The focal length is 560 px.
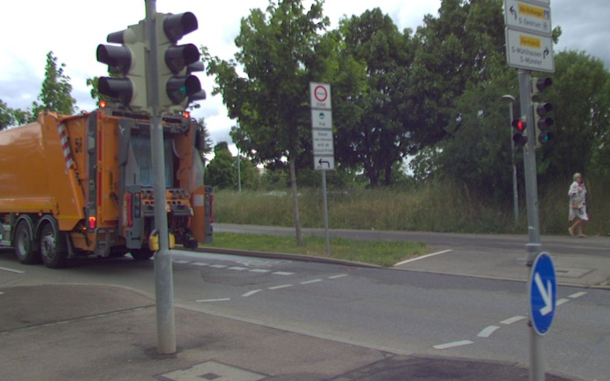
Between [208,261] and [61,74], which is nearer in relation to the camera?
[208,261]

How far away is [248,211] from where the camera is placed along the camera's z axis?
25331 mm

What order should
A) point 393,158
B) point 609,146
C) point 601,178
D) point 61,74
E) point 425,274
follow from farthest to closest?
point 393,158, point 61,74, point 601,178, point 609,146, point 425,274

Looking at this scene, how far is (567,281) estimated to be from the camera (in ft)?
28.5

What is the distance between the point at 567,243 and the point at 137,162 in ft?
32.9

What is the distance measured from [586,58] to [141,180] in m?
13.4

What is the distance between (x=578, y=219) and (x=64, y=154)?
1250 centimetres

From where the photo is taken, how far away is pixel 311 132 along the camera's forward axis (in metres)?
15.1

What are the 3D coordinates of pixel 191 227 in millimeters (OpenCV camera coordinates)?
(-2388, 762, 12146)

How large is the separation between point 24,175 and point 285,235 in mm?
8580

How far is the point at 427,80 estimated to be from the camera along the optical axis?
866 inches

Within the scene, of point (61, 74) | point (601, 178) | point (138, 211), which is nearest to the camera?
point (138, 211)

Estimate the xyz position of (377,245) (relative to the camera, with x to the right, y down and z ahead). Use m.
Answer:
(1.95, 1.42, 14.84)

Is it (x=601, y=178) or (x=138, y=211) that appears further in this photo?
(x=601, y=178)

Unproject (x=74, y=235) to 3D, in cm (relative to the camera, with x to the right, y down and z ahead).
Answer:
(-465, 88, 1176)

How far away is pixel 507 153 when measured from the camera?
16.5 meters

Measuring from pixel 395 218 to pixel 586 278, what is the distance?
10514mm

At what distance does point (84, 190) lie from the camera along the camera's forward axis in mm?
11704

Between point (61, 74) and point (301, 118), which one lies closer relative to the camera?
point (301, 118)

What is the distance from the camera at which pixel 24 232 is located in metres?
13.6

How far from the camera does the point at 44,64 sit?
2689 cm

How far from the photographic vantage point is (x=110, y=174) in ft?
37.2

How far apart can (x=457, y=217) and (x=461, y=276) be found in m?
8.62
